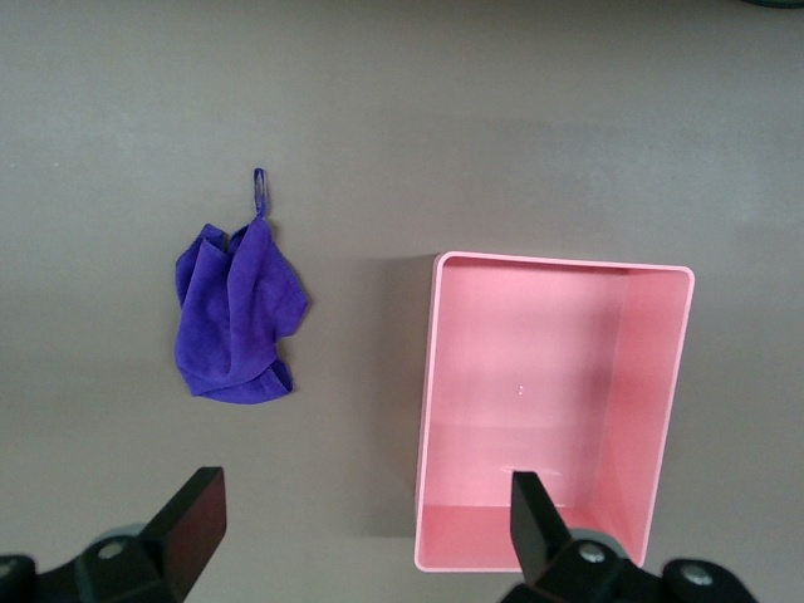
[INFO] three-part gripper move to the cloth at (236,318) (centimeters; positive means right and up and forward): -15.7, 0.6, 33.3
